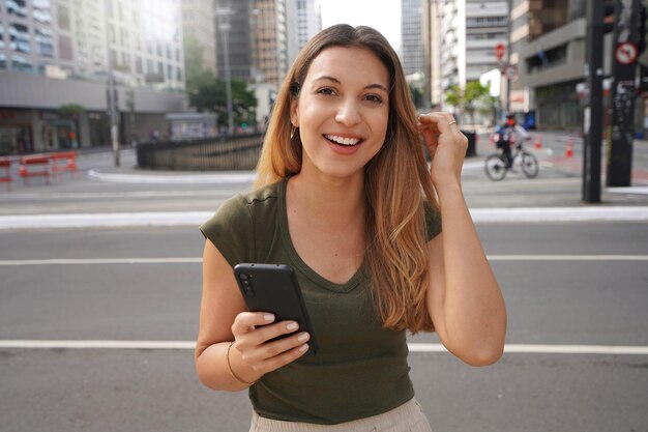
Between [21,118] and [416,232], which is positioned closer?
[416,232]

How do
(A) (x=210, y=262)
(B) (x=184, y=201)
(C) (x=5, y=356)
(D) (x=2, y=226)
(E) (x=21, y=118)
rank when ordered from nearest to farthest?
(A) (x=210, y=262)
(C) (x=5, y=356)
(D) (x=2, y=226)
(B) (x=184, y=201)
(E) (x=21, y=118)

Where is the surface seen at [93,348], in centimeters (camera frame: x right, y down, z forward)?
(-189, 109, 502)

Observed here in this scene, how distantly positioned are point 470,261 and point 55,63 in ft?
206

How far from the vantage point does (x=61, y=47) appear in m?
58.0

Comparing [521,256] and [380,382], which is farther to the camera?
[521,256]

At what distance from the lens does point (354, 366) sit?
67.9 inches

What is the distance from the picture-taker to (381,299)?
174 centimetres

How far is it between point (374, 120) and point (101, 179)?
24254mm

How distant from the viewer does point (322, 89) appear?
5.78ft

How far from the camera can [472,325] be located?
66.0 inches

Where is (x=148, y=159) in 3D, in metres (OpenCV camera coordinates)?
(-7.92, -2.57, 27.62)

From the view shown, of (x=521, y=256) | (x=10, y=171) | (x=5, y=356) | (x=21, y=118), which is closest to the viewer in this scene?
(x=5, y=356)

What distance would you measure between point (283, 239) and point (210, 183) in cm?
1905

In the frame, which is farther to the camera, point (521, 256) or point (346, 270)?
point (521, 256)

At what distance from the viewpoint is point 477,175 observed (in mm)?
19797

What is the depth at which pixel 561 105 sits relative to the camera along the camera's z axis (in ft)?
232

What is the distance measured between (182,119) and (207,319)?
48667mm

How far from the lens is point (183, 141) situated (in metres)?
26.3

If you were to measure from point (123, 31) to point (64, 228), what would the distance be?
64.9m

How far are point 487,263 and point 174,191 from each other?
17.2m

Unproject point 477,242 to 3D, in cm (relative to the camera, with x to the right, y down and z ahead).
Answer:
(44, 8, 173)

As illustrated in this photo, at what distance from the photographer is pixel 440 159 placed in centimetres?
187
